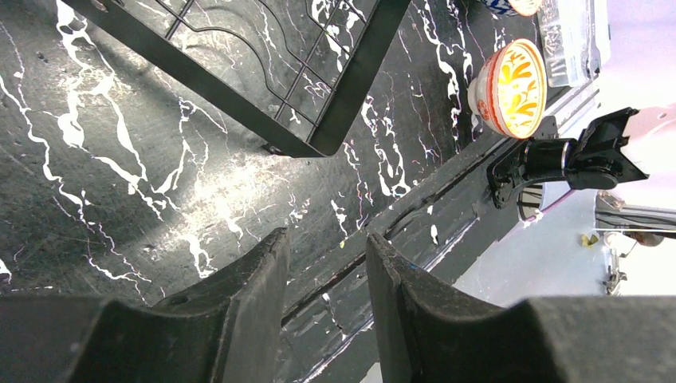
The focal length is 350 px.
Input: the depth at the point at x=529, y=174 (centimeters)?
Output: approx. 51.3 cm
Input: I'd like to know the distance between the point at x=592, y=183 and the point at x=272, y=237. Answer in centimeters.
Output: approx. 47.1 cm
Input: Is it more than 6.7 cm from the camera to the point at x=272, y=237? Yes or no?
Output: yes
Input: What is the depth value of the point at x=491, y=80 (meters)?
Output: approx. 0.382 m
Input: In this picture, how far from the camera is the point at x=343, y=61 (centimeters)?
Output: approx. 32.7 cm
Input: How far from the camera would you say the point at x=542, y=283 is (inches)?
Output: approx. 24.2 in
